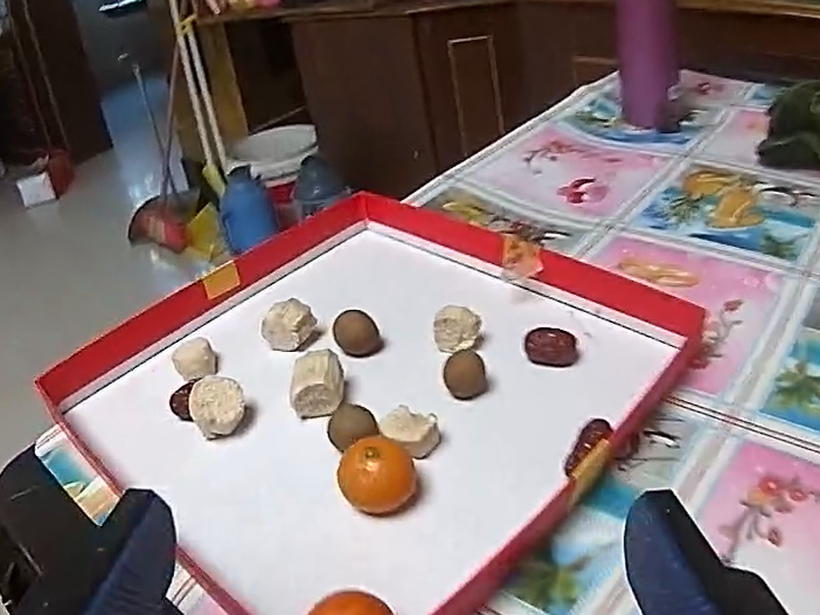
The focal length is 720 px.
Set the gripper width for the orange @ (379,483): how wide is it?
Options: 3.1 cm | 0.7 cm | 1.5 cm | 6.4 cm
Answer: 3.1 cm
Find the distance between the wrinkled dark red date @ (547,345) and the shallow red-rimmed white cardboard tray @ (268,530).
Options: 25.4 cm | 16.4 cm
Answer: 16.4 cm
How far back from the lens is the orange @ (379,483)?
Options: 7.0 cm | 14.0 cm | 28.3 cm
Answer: 28.3 cm
